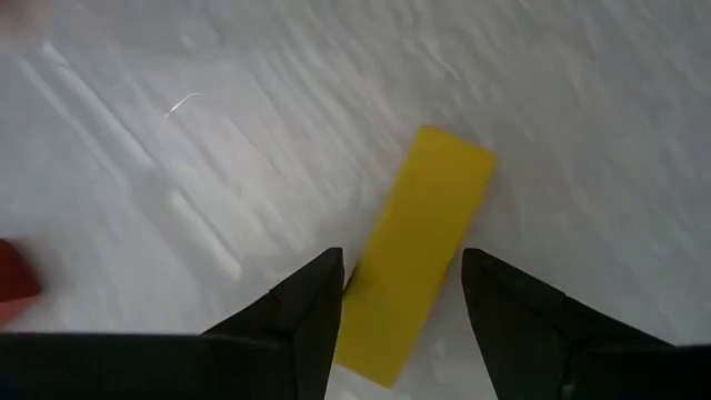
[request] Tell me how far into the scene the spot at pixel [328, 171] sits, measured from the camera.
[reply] It's roughly 0.125 m from the lens.
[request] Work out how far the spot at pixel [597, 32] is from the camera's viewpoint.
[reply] Roughly 0.123 m.
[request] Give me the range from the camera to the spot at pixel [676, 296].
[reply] Roughly 0.116 m.
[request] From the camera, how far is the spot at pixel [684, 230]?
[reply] The camera is 0.118 m from the spot at pixel [684, 230].
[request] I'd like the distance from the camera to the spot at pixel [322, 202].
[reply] Close to 0.124 m.
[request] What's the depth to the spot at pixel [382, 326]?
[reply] Roughly 0.105 m.
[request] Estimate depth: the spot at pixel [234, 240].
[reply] Looks like 0.125 m.
